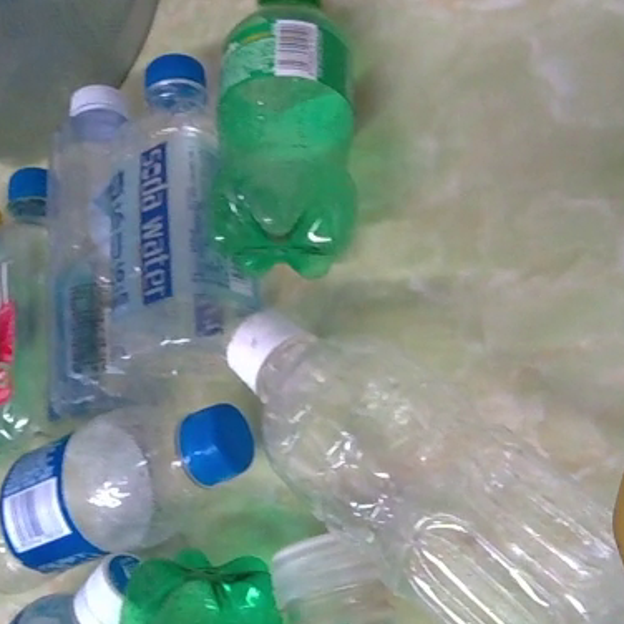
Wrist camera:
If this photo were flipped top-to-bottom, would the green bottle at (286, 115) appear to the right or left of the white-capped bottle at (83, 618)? right
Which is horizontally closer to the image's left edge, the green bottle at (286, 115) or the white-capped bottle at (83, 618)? the white-capped bottle
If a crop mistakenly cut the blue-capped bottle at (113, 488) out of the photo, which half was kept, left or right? right
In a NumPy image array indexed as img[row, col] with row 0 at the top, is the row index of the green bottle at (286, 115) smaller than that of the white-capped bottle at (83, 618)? yes
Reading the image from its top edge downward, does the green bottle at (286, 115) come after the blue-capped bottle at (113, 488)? no
